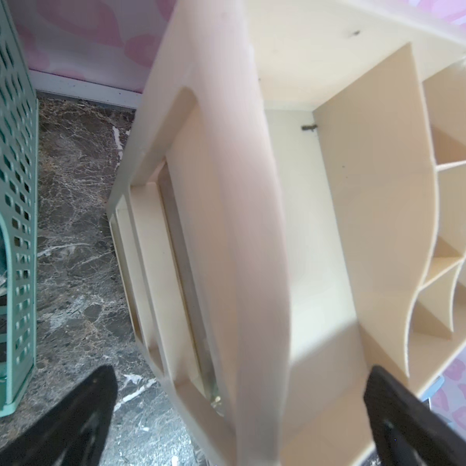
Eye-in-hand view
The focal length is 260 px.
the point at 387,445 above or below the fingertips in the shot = below
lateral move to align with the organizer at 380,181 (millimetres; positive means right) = +62
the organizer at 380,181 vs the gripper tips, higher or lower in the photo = higher
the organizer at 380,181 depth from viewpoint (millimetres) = 116
